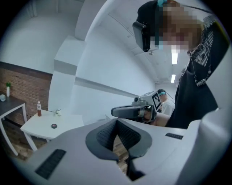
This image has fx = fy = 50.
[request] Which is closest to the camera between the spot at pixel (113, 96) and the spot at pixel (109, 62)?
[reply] spot at pixel (109, 62)
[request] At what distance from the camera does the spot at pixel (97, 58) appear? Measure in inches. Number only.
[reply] 37.3
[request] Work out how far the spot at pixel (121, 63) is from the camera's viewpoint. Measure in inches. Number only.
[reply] 52.9
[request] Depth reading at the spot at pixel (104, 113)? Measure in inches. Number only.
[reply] 51.4
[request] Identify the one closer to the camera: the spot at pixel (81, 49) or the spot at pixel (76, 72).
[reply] spot at pixel (81, 49)
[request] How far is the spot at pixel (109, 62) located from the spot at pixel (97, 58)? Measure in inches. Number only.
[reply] 10.7
